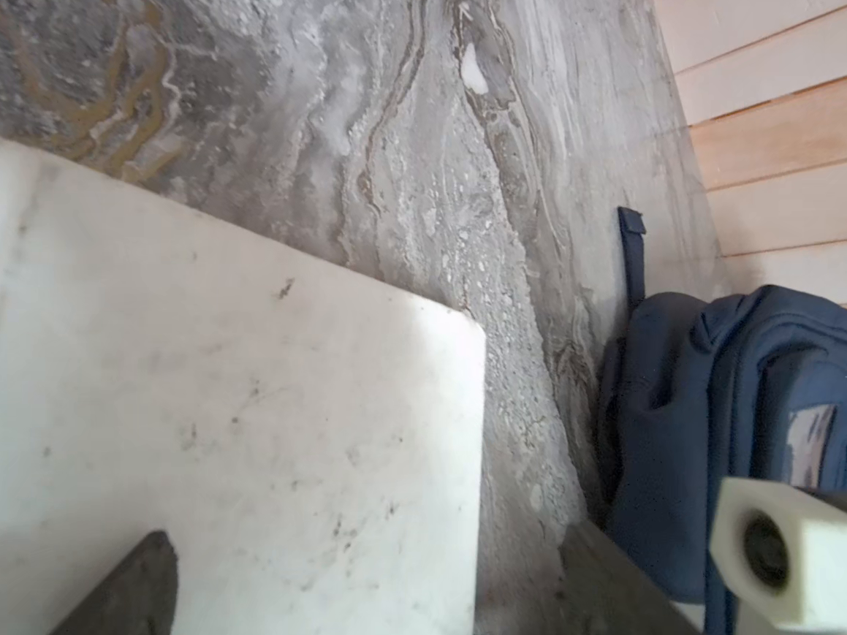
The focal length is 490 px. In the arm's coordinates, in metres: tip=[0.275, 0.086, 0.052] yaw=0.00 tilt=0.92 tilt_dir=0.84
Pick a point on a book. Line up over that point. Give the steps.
Book: at (213, 389)
Going straight down, the gripper lands at: (292, 521)
Offset right in the picture ≈ -0.021 m
Offset up in the picture ≈ 0.028 m
Picture right, in the arm's axes = (cos(yaw), sin(yaw)) = (cos(0.00), sin(0.00)) = (1.000, 0.000)
Picture up, in the arm's axes = (-sin(yaw), cos(yaw)) = (0.000, 1.000)
Move = offset right × picture right + offset up × picture up = -0.021 × (1.000, 0.000) + 0.028 × (0.000, 1.000) = (-0.021, 0.028) m
New position = tip + move = (0.275, 0.086) + (-0.021, 0.028) = (0.254, 0.114) m
Distance to move = √((-0.021)² + 0.028²) = 0.035 m
Lined up before moving (within 0.02 m)? 0.035 ≥ 0.02, so no
